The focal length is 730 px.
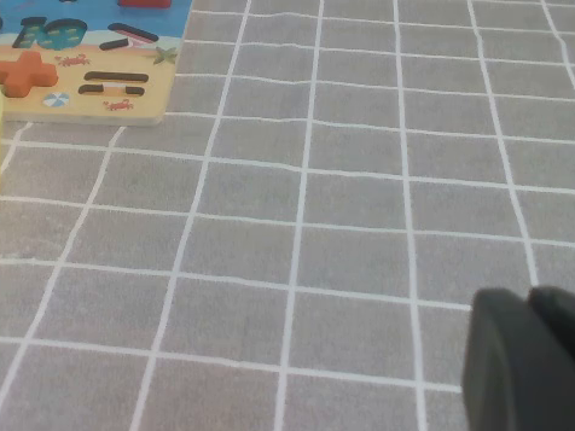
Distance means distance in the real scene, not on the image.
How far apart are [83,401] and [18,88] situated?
0.629ft

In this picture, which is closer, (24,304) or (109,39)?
(24,304)

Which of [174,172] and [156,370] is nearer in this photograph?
[156,370]

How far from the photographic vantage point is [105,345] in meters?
0.267

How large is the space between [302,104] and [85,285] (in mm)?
159

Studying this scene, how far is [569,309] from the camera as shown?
0.350ft

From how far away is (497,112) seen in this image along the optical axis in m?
0.388

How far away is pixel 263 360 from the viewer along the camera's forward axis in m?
0.266

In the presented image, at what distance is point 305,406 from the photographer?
25.2 cm

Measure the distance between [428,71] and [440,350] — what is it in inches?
7.67

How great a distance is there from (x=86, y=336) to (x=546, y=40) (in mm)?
324

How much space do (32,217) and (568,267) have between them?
22.7 cm

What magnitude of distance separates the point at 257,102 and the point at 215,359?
167 mm

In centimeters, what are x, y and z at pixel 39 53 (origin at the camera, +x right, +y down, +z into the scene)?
(-13.8, -9.0, 39.8)

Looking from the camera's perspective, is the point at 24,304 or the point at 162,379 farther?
the point at 24,304

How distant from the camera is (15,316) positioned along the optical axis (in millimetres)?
275

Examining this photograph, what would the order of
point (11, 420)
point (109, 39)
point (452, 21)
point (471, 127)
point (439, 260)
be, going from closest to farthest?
point (11, 420) → point (439, 260) → point (471, 127) → point (109, 39) → point (452, 21)

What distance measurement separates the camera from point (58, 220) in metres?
0.315

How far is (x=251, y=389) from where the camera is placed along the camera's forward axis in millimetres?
256

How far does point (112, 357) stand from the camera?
10.37 inches

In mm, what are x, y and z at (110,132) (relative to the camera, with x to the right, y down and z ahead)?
(-89, -42, 364)

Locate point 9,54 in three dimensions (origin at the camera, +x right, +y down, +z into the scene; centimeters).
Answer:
(-15.8, -9.1, 40.7)

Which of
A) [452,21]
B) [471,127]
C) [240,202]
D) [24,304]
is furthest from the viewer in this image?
[452,21]
